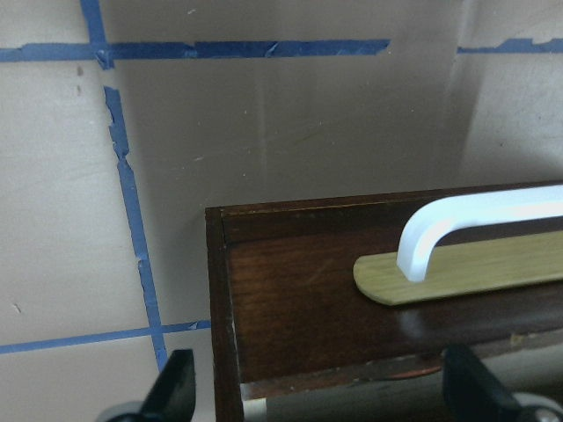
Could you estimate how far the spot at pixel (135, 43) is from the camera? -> around 9.7 inches
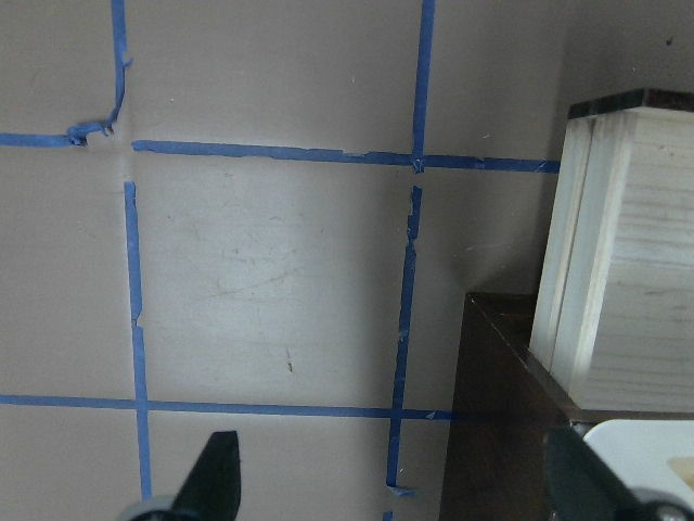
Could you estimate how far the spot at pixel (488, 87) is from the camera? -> around 16.0 inches
